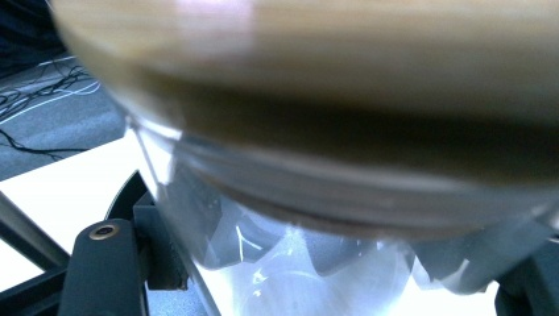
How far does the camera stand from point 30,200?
0.960 ft

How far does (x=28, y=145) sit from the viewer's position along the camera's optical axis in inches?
50.96

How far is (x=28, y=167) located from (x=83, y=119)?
34.4 centimetres

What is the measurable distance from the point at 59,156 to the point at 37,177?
3.794 feet

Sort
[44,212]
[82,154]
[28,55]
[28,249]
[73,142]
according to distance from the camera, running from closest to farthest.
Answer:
1. [28,249]
2. [44,212]
3. [82,154]
4. [73,142]
5. [28,55]

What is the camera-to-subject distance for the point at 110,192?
11.74 inches

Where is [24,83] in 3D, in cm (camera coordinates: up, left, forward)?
(43.5, 148.5, 165.3)

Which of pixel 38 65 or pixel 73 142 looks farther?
pixel 38 65

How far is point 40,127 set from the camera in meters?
1.394

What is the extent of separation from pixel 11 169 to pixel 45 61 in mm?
828

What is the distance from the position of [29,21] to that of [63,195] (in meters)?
1.880

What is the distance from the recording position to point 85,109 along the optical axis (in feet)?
4.896

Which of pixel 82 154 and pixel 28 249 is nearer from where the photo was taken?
pixel 28 249

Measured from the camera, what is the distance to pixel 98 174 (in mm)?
317

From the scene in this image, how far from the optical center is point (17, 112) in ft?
4.881

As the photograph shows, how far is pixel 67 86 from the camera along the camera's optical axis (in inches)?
65.25

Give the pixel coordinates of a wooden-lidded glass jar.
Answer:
(343, 132)

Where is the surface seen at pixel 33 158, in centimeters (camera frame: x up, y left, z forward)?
(-0.2, 107.6, 124.1)
